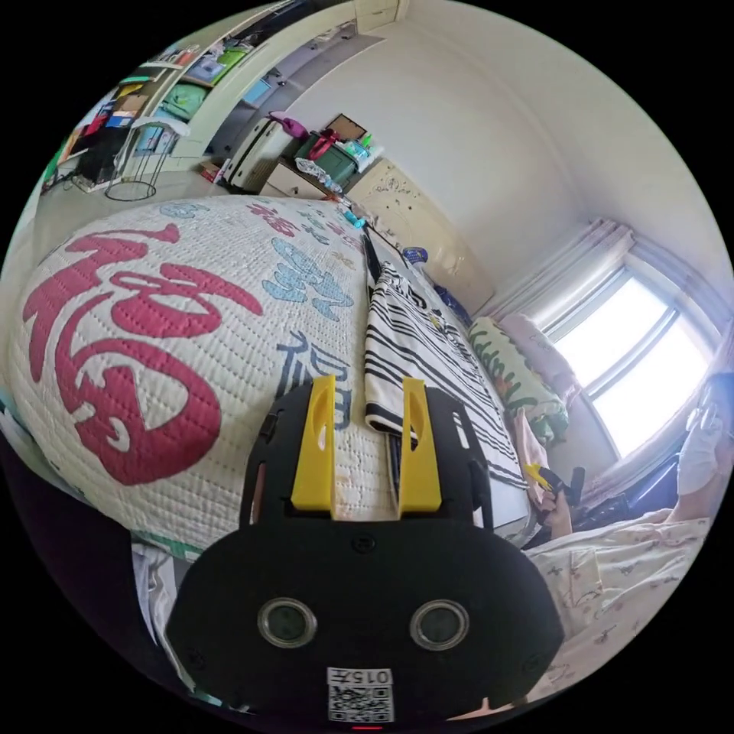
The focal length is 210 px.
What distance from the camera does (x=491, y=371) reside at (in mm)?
1685

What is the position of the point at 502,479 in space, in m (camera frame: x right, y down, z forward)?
(0.356, 0.280, 0.469)

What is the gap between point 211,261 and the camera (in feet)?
0.62

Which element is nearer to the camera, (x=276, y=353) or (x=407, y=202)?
(x=276, y=353)

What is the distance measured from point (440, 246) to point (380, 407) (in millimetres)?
3161

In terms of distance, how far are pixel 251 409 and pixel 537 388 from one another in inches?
69.32

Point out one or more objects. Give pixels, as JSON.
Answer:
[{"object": "cream quilt", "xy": [153, 344]}, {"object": "window", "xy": [642, 359]}]

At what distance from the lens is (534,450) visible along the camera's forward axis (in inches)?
33.15

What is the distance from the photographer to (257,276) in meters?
0.25

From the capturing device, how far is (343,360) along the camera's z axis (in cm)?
30.3

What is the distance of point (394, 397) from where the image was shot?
0.984 feet

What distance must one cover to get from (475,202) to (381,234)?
1.57 m

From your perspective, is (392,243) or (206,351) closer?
(206,351)

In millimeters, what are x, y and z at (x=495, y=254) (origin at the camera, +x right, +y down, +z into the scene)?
(1930, -1839, 2665)

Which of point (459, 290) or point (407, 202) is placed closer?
point (407, 202)

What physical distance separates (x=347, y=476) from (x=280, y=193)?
8.401ft

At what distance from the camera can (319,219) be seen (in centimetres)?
79.7

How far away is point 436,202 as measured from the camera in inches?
88.27
